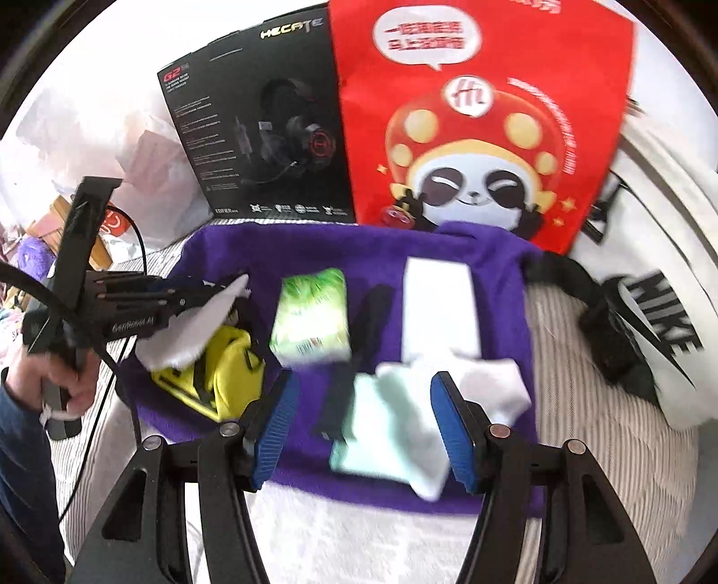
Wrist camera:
Would the spot at pixel 212,278 be farther from the viewpoint than the spot at pixel 455,433? Return a boolean. Answer: true
From the camera's point of view, is the spot at pixel 276,142 more than 0.1 m away? Return a boolean. Answer: true
what is distance of the spot at pixel 361,360 to the camera
In m, please. Answer: 0.198 m
